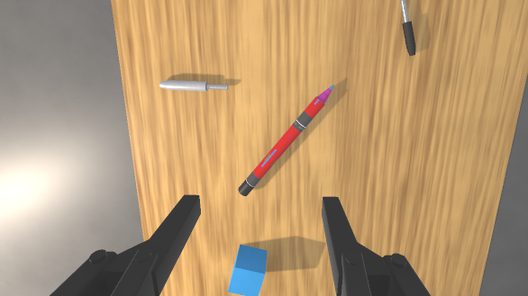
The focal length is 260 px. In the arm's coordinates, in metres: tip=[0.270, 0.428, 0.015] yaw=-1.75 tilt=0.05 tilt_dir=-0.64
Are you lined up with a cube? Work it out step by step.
Cube: at (248, 272)
Going straight down, the gripper lands at: (271, 133)
Offset right in the image: about -0.020 m
Offset up in the image: about -0.121 m
Image right, in the arm's axes = (cos(yaw), sin(yaw)) = (cos(-1.75), sin(-1.75)) = (-0.178, -0.984)
Image up, in the arm's axes = (-sin(yaw), cos(yaw)) = (0.984, -0.178)
Move = offset right * image right + offset up * image up = -0.020 * (-0.178, -0.984) + (-0.121) * (0.984, -0.178) = (-0.116, 0.041) m
Target = tip + move = (0.270, 0.428) + (-0.116, 0.041) = (0.154, 0.469) m
Distance to move = sqrt((-0.116)^2 + 0.041^2) = 0.123 m
Lined up (within 0.02 m)? 0.123 >= 0.02, so no
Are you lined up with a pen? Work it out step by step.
Pen: at (285, 142)
Going straight down, the gripper lands at: (271, 133)
Offset right in the image: about 0.013 m
Offset up in the image: about -0.005 m
Image right, in the arm's axes = (cos(yaw), sin(yaw)) = (cos(-1.75), sin(-1.75)) = (-0.178, -0.984)
Image up, in the arm's axes = (-sin(yaw), cos(yaw)) = (0.984, -0.178)
Move = offset right * image right + offset up * image up = 0.013 * (-0.178, -0.984) + (-0.005) * (0.984, -0.178) = (-0.007, -0.012) m
Target = tip + move = (0.270, 0.428) + (-0.007, -0.012) = (0.263, 0.416) m
Distance to move = sqrt((-0.007)^2 + (-0.012)^2) = 0.014 m
Lined up (within 0.02 m)? 0.014 < 0.02, so yes
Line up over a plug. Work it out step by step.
Plug: at (190, 85)
Going straight down, the gripper lands at: (271, 133)
Offset right in the image: about -0.066 m
Offset up in the image: about 0.044 m
Image right, in the arm's axes = (cos(yaw), sin(yaw)) = (cos(-1.75), sin(-1.75)) = (-0.178, -0.984)
Image up, in the arm's axes = (-sin(yaw), cos(yaw)) = (0.984, -0.178)
Move = offset right * image right + offset up * image up = -0.066 * (-0.178, -0.984) + 0.044 * (0.984, -0.178) = (0.055, 0.057) m
Target = tip + move = (0.270, 0.428) + (0.055, 0.057) = (0.325, 0.485) m
Distance to move = sqrt(0.055^2 + 0.057^2) = 0.079 m
Lined up before moving (within 0.02 m)? 0.079 >= 0.02, so no
